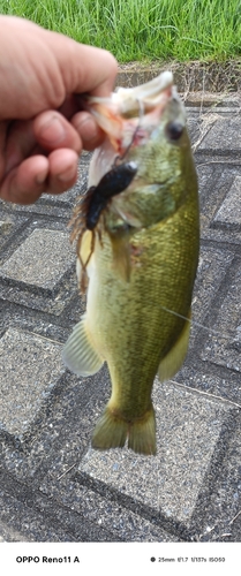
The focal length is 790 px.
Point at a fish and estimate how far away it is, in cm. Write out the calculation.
Position in the image: (135, 258)
Edges: (121, 445), (149, 82)
Size in the image = sqrt((149 - 121)^2 + (445 - 82)^2) = 364 px
Physical size: about 24.0 cm
Depth = focal length * physical size / size in the image = 790 * 24.0 / 364 = 52.1 cm
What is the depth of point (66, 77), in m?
0.530
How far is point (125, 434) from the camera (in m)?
0.587
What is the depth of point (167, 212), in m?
0.517
